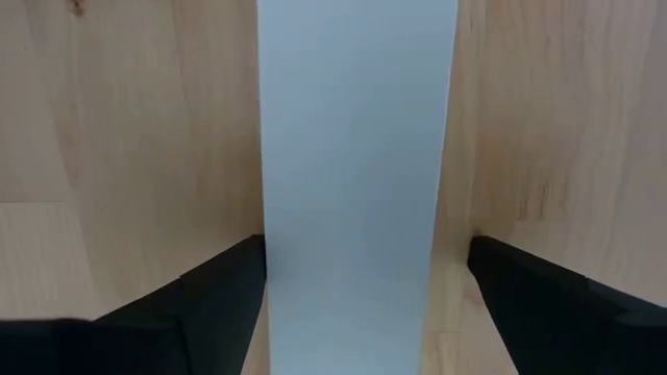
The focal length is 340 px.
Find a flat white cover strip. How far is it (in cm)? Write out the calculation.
Position in the image: (354, 156)
Opposite edges: (263, 187), (438, 187)
Size in pixels = 438 - 263 = 175 px
True size: about 4.4 cm
Distance from the camera = focal length * true size / size in pixels = 340 * 4.4 / 175 = 8.5 cm
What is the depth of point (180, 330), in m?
0.057
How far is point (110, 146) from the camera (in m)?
0.099
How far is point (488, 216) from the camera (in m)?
0.099
